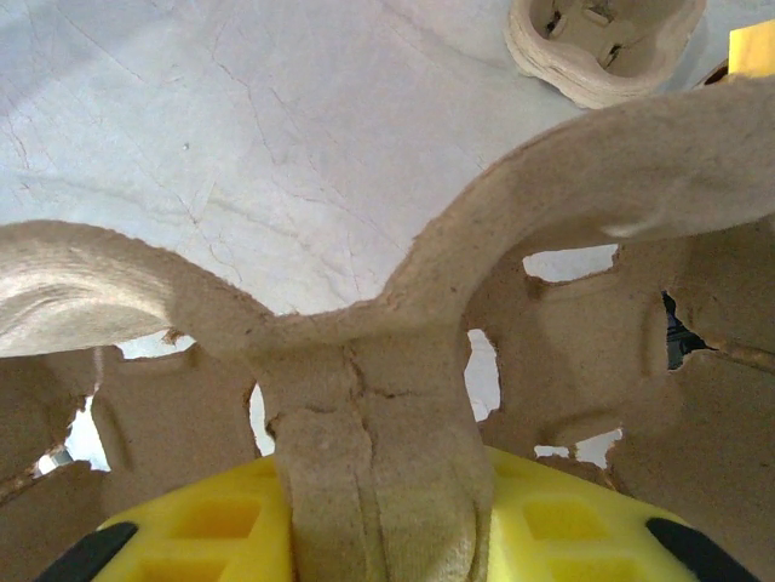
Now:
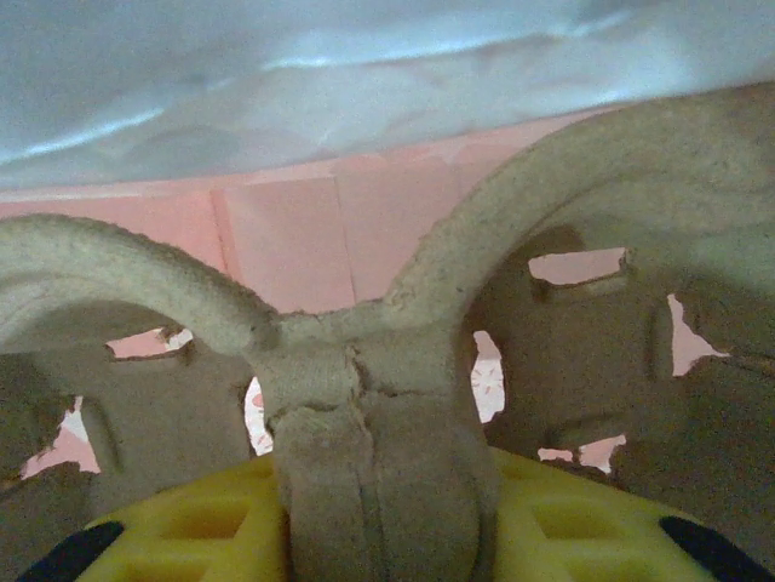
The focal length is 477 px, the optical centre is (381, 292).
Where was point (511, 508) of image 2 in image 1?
on the gripper
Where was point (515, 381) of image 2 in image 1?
moved
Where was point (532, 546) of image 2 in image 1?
on the gripper
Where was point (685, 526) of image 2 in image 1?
on the gripper
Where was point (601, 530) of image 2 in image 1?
on the gripper
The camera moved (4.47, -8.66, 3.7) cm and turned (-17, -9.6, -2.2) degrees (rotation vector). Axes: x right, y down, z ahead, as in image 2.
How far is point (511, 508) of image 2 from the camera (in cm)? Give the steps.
Same point in image 1: it moves with the camera, so can't triangulate
Depth ≈ 6.6 cm
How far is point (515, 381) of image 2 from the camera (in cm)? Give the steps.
Same point in image 1: it moved, so can't triangulate
Depth ≈ 10.2 cm
